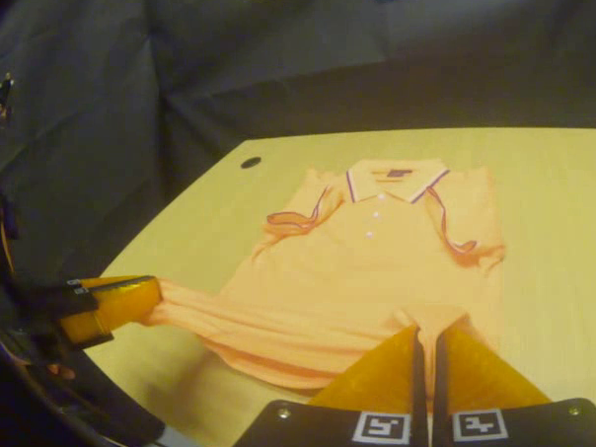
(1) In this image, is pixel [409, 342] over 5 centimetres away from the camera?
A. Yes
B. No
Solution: A. Yes
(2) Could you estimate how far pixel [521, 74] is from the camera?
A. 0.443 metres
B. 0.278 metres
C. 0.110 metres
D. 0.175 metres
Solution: A. 0.443 metres
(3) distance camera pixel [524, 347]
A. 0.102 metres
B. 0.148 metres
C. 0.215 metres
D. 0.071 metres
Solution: C. 0.215 metres
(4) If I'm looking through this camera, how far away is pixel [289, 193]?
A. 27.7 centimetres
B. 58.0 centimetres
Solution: B. 58.0 centimetres
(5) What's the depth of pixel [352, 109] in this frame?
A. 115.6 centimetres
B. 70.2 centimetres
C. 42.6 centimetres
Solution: B. 70.2 centimetres
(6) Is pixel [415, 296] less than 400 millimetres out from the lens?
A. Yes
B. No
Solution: A. Yes
